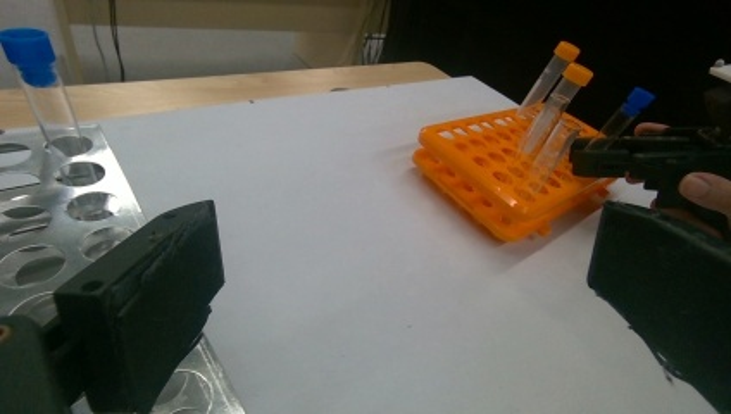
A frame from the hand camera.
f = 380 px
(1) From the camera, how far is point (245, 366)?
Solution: Roughly 19.3 cm.
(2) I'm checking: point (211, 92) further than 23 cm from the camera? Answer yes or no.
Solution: Yes
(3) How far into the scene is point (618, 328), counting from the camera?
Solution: Looks like 27.9 cm.
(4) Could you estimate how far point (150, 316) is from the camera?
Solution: It's roughly 6.3 cm from the lens.
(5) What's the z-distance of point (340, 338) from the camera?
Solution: I'd say 21.9 cm.
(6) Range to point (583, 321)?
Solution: Roughly 27.5 cm.
